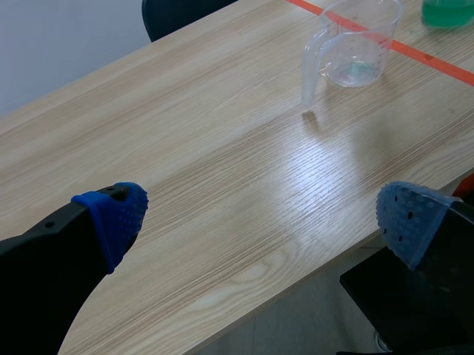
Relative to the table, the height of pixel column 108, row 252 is 198 mm.
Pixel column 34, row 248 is 222 mm above the table.
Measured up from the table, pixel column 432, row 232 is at 188 mm.
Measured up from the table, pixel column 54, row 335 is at 204 mm.
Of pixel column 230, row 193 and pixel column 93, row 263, pixel column 230, row 193 is lower.
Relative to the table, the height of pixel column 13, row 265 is 224 mm.
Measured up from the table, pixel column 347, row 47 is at 67 mm.
